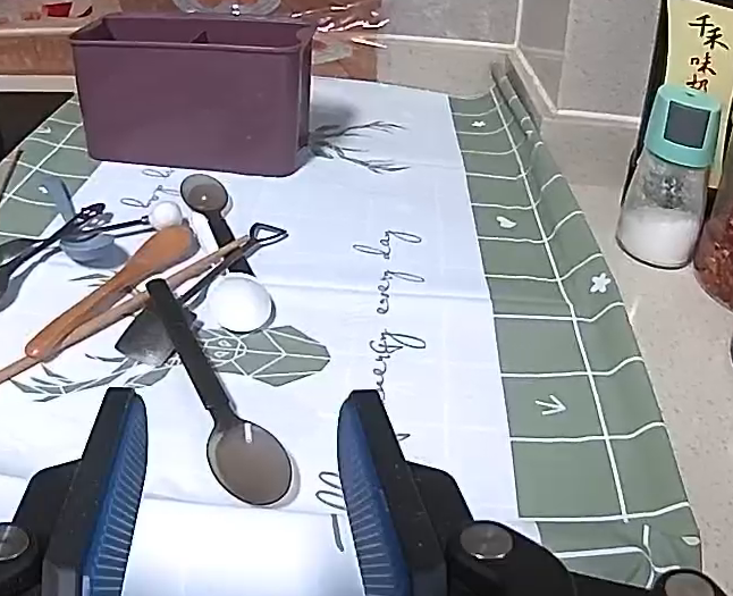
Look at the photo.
1. What's the distance from my viewpoint to the point at (x=499, y=387)?
a: 104.6 cm
b: 61.2 cm
c: 35.7 cm
c
2. What's the z-distance of the point at (x=339, y=361) from the camera?
a: 76.2 cm
b: 36.7 cm
b
3. checking depth order, the point at (x=111, y=161) or the point at (x=545, y=378) nearer the camera?
a: the point at (x=111, y=161)
b: the point at (x=545, y=378)
b
4. Can you tell how far the point at (x=569, y=255) is from the camera?
a: 85.6 cm
b: 45.1 cm
b
5. Is the point at (x=101, y=475) nearer the camera than the point at (x=403, y=92) is?
a: No
b: Yes
b
6. how far is the point at (x=403, y=92) from the point at (x=339, y=361) in real life
a: 69.9 cm
b: 43.3 cm
b
